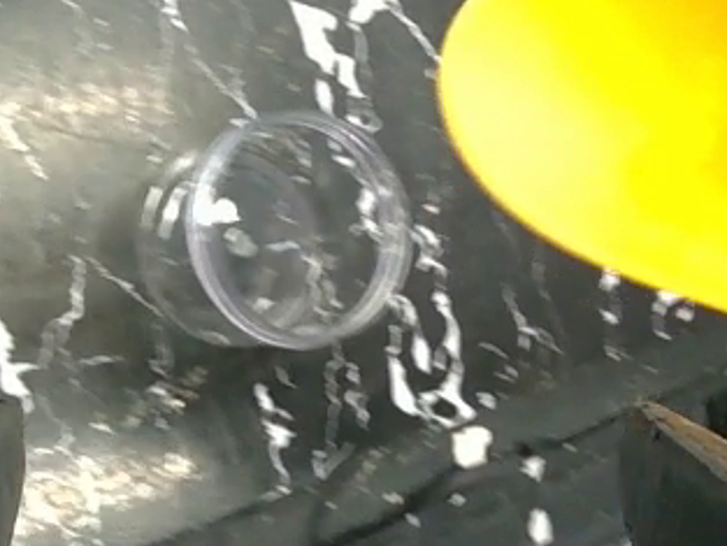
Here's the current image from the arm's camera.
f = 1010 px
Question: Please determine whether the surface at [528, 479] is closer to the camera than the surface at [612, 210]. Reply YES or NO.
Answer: NO

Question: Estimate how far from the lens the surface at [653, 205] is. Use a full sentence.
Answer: The surface at [653, 205] has a depth from the camera of 20.0 cm.

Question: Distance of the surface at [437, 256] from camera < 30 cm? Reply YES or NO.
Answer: NO

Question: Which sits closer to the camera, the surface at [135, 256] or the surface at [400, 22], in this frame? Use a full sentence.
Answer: The nearer to the camera, of the surface at [135, 256] and the surface at [400, 22], is the surface at [135, 256].

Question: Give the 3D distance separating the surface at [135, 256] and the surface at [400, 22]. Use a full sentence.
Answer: The direct distance between the surface at [135, 256] and the surface at [400, 22] works out to 16.6 cm.

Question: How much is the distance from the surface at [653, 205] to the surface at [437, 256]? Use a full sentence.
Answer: The segment joining the surface at [653, 205] and the surface at [437, 256] has a length of 25.8 cm.

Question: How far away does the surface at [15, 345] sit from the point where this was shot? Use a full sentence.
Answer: The camera is separated from the surface at [15, 345] by 35.2 cm.

